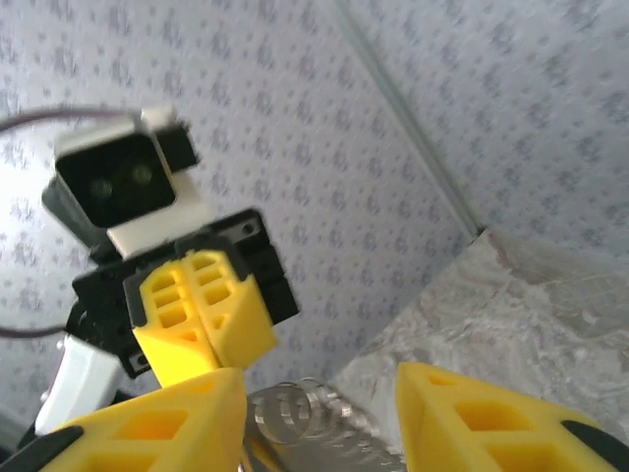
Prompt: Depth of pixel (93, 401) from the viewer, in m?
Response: 0.362 meters.

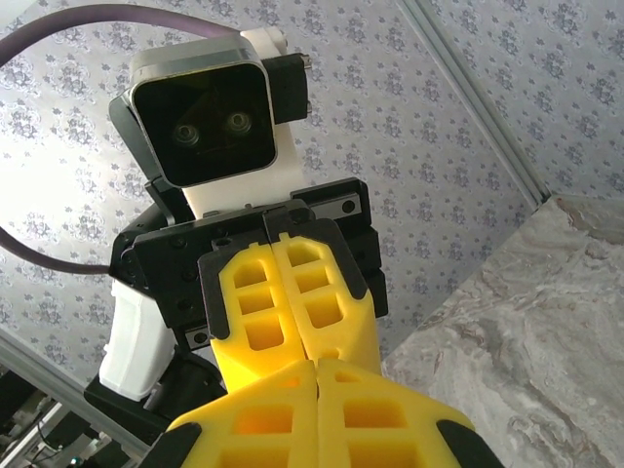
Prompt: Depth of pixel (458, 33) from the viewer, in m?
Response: 0.744 meters.

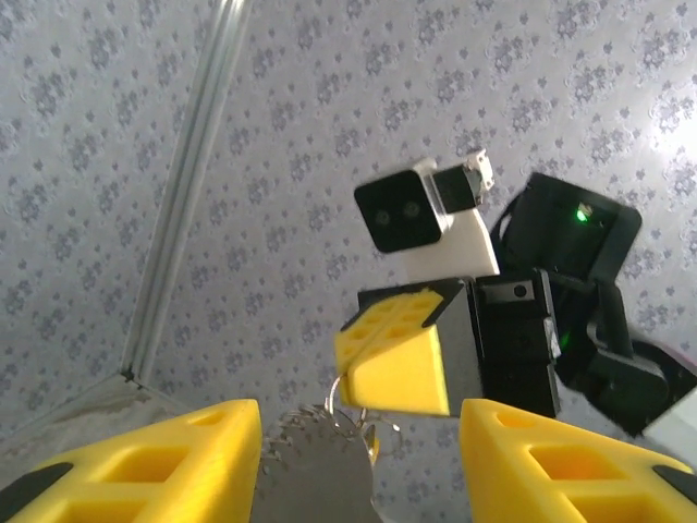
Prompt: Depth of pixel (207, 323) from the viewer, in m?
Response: 0.809 meters.

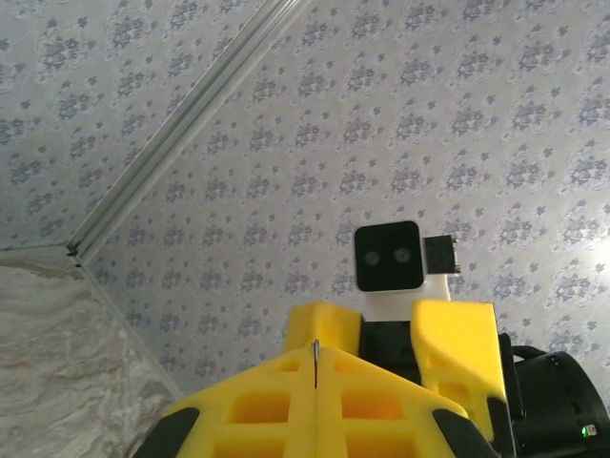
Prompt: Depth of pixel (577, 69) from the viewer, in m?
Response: 0.536 meters.

